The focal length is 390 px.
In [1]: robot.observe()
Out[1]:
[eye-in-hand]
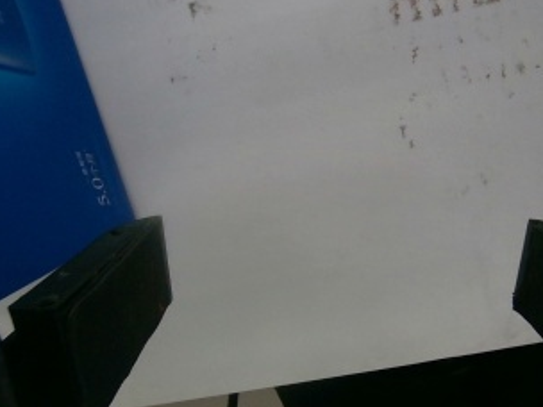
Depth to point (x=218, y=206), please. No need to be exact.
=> 258 mm.
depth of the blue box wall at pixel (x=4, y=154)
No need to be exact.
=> 174 mm.
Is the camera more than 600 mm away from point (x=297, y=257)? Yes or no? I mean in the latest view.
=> No.
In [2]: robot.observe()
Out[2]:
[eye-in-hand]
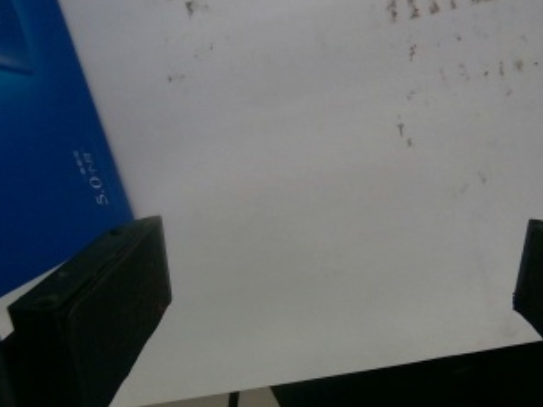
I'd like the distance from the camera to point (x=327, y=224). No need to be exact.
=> 253 mm.
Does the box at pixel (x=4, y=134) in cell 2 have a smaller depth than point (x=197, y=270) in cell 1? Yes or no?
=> Yes.
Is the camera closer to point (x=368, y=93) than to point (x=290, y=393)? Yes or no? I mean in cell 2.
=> Yes.
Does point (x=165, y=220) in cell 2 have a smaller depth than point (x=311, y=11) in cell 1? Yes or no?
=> No.
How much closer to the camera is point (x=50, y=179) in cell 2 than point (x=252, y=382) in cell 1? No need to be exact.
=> 85 mm.
